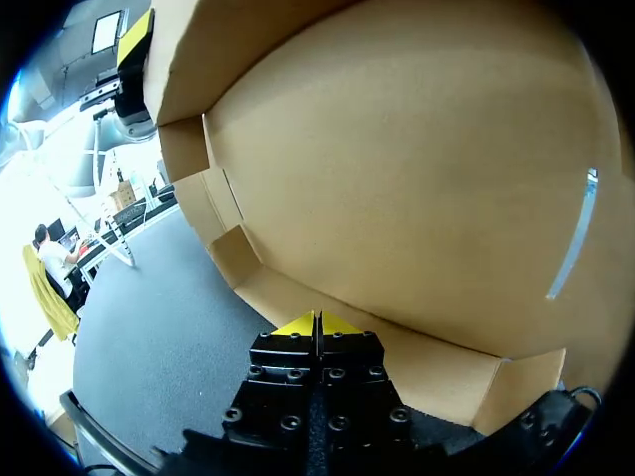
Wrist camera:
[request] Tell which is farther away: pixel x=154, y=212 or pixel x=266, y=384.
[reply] Pixel x=154, y=212
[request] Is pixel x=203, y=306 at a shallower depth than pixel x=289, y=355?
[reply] No
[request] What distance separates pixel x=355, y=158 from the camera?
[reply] 8.6 cm
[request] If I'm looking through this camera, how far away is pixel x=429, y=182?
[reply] 7.3 cm
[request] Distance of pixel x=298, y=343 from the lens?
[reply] 7.8 cm
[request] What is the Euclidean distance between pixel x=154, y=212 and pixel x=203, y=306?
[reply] 117.2 cm
